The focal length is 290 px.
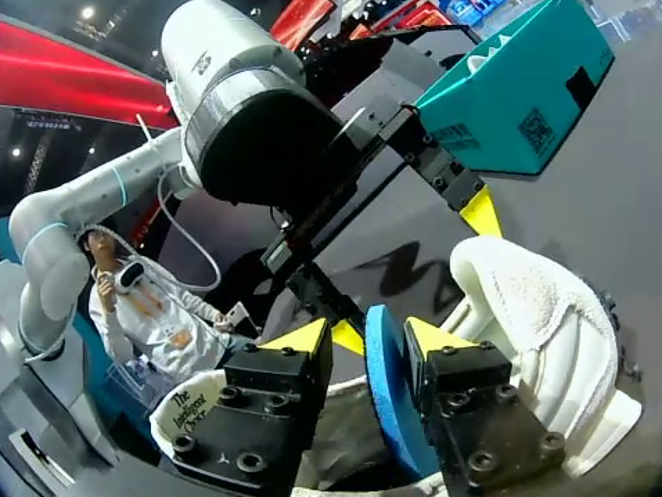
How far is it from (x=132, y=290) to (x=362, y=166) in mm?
1456

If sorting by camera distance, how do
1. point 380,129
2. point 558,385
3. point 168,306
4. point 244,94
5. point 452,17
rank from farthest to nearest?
1. point 452,17
2. point 168,306
3. point 380,129
4. point 244,94
5. point 558,385

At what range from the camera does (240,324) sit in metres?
2.35

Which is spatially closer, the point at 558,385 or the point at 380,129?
the point at 558,385

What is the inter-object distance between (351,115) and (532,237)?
2.41 metres

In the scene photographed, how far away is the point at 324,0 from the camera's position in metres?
4.91

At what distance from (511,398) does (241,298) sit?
9.395ft

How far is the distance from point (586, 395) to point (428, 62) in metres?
0.79

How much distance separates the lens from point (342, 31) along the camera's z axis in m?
5.55

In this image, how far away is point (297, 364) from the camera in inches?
3.27

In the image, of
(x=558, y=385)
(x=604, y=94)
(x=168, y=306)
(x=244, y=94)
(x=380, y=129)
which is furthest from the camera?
(x=168, y=306)

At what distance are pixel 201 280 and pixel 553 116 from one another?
3.01 m

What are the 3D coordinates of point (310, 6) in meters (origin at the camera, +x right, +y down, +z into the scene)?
(-0.654, -5.384, 4.960)

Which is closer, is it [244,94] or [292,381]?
[292,381]

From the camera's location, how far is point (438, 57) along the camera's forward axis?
2.17 m

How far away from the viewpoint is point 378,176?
255.6cm

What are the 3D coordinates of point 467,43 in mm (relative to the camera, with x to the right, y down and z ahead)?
(1295, -1994, 2128)

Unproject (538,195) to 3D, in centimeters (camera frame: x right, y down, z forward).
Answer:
(21.9, -5.1, 25.3)

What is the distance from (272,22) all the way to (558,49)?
707.1cm

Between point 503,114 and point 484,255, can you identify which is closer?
point 484,255

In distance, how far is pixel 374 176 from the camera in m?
2.56

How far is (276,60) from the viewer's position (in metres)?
0.18

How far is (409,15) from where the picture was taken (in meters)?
5.18
